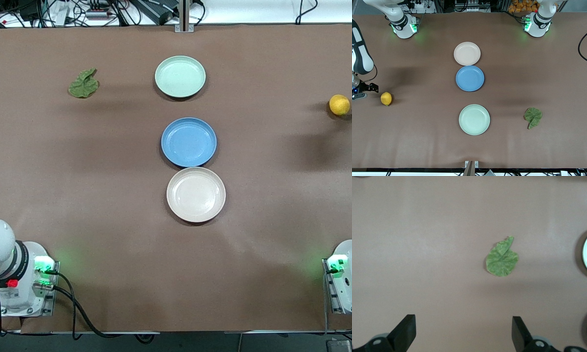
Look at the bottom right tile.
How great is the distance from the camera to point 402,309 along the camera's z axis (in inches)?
23.27

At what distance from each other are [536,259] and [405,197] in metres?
0.520

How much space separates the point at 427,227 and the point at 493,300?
35.2 centimetres

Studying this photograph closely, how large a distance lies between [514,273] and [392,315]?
1.518ft

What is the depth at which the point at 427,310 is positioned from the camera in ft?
1.944

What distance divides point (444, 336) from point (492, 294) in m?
0.235

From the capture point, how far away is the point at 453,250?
58.7cm

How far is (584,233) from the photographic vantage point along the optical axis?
1.944 feet

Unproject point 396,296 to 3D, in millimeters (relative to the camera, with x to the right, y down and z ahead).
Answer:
(-257, 114, 589)

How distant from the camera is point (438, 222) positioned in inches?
22.94

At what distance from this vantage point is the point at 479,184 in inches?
22.84

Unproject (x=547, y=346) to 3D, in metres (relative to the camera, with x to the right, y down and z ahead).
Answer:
(0.049, 0.052, 0.102)

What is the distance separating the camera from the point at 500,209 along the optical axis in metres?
0.584

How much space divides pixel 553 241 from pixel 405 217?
54.1 centimetres

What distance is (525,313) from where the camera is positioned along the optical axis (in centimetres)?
59.9

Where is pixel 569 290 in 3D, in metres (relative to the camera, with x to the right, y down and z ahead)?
(0.373, 0.100, 0.599)

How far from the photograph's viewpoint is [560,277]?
59.7cm

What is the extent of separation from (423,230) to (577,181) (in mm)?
593
